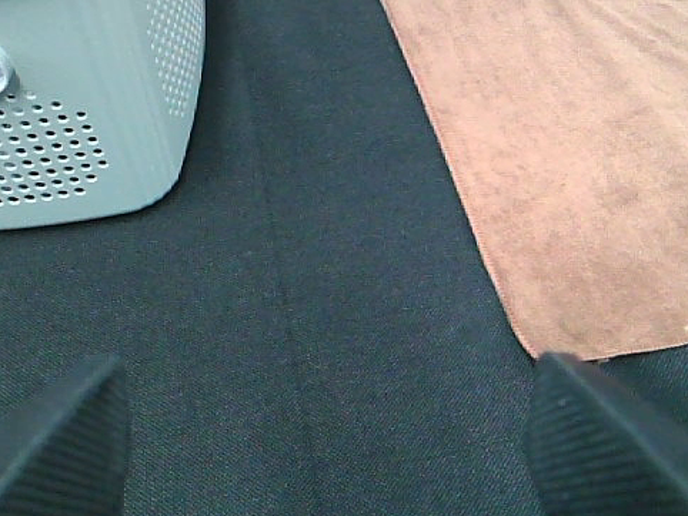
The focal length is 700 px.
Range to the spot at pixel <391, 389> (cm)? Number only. 37.2
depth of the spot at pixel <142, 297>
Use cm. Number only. 40.8
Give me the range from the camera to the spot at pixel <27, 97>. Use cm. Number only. 35.0
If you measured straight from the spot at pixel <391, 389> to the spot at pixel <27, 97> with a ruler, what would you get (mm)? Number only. 238
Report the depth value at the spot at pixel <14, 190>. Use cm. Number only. 40.3
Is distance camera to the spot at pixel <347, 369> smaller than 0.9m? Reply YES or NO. YES
